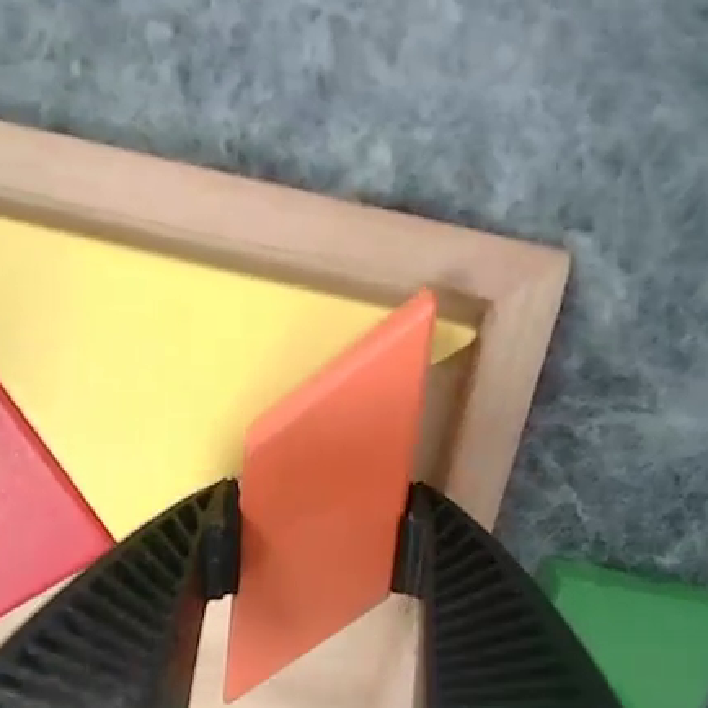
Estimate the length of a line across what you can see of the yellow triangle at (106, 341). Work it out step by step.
Actual size ≈ 4.2 cm
Edges: (73, 480), (129, 247)
Apparent size = √((129 − 73)² + (480 − 247)²) = 240 px
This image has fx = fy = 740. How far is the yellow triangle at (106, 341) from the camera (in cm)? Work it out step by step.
Depth = focal length × actual size / apparent size = 740 × 4.2 / 240 = 12.9 cm
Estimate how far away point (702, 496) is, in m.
0.134
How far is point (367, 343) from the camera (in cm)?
10.9
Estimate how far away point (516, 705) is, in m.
0.081
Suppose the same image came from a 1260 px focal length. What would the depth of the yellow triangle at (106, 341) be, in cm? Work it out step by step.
Depth = focal length × actual size / apparent size = 1260 × 4.2 / 240 = 22.1 cm
